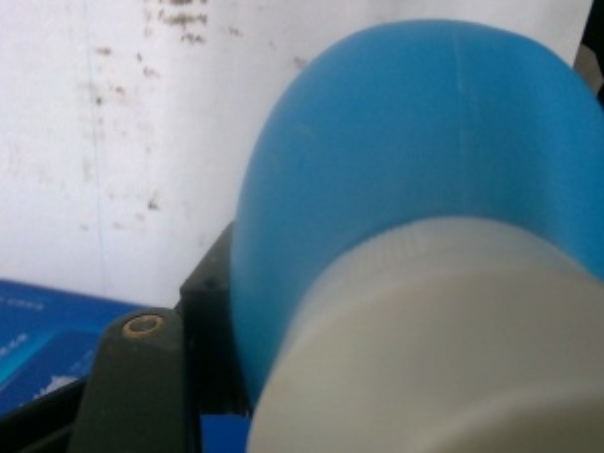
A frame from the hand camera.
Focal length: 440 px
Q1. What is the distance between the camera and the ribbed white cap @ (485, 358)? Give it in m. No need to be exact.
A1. Somewhere near 0.05 m.

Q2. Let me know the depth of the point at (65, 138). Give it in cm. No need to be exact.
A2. Maybe 32 cm.

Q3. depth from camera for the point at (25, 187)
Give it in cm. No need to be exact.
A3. Close to 34 cm.

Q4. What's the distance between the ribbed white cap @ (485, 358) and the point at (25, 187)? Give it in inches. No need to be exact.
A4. roughly 14 in

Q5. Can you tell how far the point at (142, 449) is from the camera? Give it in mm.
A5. I'd say 63 mm.

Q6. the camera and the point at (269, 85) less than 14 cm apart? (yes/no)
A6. no

